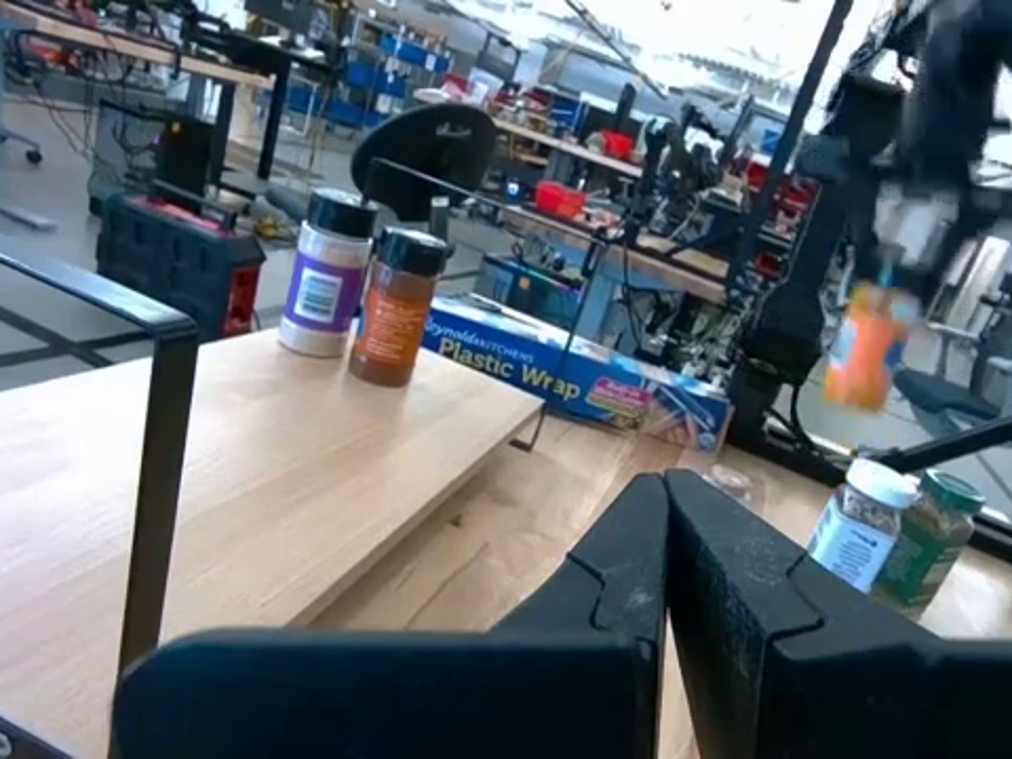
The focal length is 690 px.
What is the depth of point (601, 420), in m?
0.683
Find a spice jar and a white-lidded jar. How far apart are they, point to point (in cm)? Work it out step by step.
Spice jar: at (407, 262), depth ≈ 45.6 cm
White-lidded jar: at (332, 235), depth ≈ 45.8 cm
Gap in the image plane ≈ 5.5 cm
Depth gap = 45.8 - 45.6 = 0.2 cm
Straight-line distance = √(gap in the image plane² + depth gap²) = √(5.5² + 0.2²) = 5.5 cm
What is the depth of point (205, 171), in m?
3.000
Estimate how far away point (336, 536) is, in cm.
31.1
